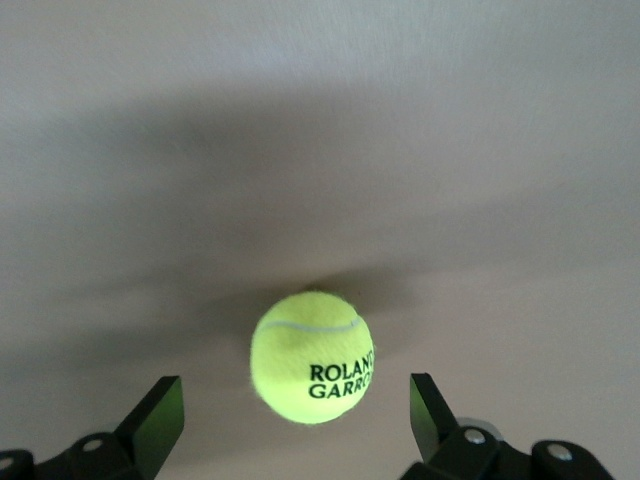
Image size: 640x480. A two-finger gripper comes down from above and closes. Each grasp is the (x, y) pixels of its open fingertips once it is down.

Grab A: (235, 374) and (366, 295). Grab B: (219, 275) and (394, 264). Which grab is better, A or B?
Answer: A

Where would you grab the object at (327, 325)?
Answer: [[234, 351], [390, 345]]

